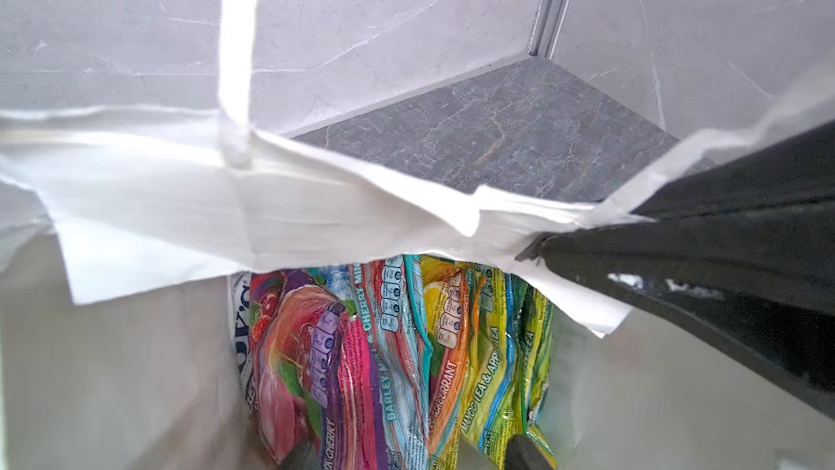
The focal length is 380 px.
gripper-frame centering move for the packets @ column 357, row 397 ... 0.023 m left / 0.044 m down
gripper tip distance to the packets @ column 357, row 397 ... 0.079 m
